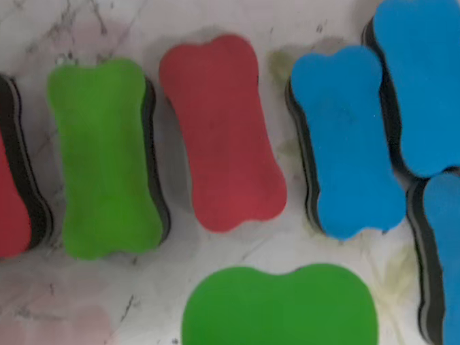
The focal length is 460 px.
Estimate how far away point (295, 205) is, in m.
0.200
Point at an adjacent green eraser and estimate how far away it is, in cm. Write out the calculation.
Position in the image: (101, 98)
Endpoints: (62, 164), (154, 153)
Span in the image = √((154 − 62)² + (164 − 153)²) = 93 px
Actual span ≈ 3.4 cm
Depth = focal length × actual span ÷ span in the image = 460 × 3.4 ÷ 93 = 16.8 cm
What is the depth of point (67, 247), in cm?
17.1
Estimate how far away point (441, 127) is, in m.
0.188
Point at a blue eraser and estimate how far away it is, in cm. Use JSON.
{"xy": [414, 30], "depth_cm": 18.9}
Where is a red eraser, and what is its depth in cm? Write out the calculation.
Position in the image: (206, 75)
Endpoints: (201, 45), (247, 220)
Span in the image = √((247 − 201)² + (220 − 45)²) = 181 px
Actual span ≈ 6.7 cm
Depth = focal length × actual span ÷ span in the image = 460 × 6.7 ÷ 181 = 17.0 cm
